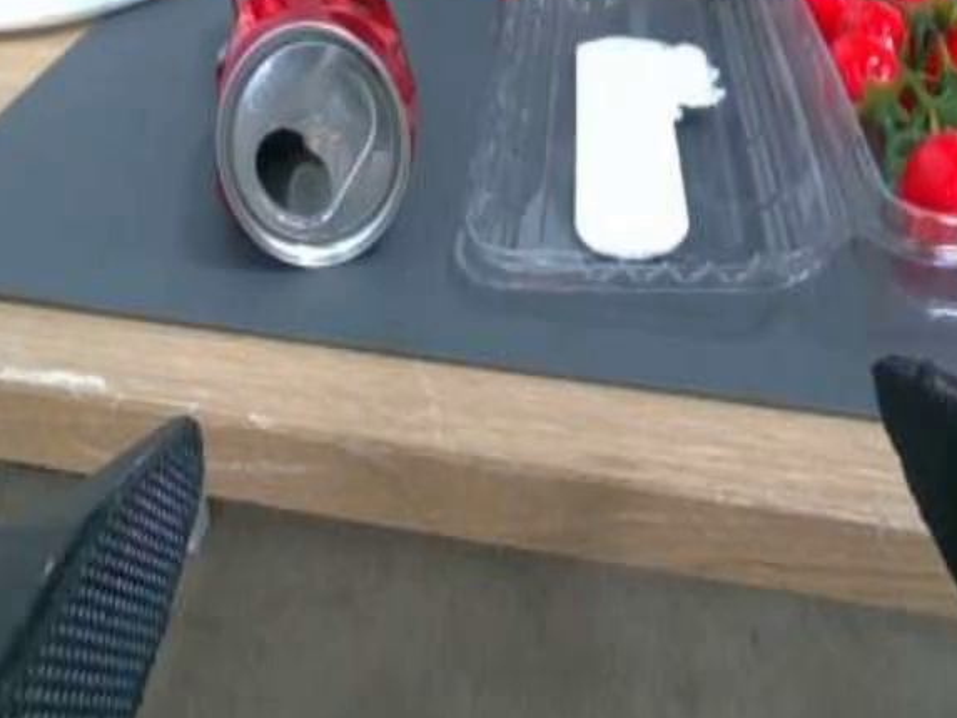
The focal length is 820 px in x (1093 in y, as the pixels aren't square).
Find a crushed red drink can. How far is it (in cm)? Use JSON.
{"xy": [318, 82], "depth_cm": 22.0}
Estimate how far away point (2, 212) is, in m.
0.26
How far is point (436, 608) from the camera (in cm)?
108.9
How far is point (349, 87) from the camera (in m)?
0.22
